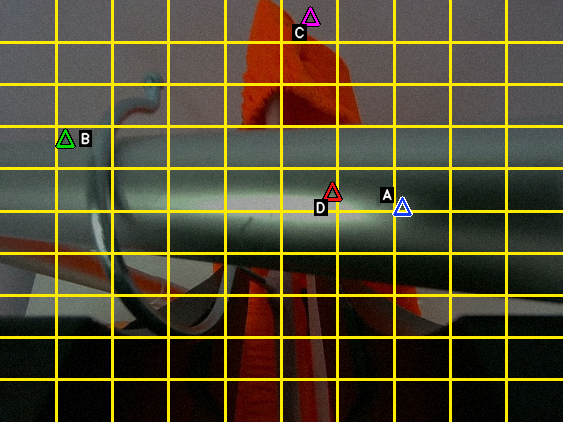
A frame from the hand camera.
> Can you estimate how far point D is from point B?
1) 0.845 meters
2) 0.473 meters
2)
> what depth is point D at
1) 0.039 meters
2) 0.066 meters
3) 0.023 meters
2)
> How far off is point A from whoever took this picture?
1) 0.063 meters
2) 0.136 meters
1)
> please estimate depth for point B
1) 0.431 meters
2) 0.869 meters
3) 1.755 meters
1)
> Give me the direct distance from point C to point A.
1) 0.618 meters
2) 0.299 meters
2)
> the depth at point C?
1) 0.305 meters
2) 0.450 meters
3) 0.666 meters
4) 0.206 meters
1)
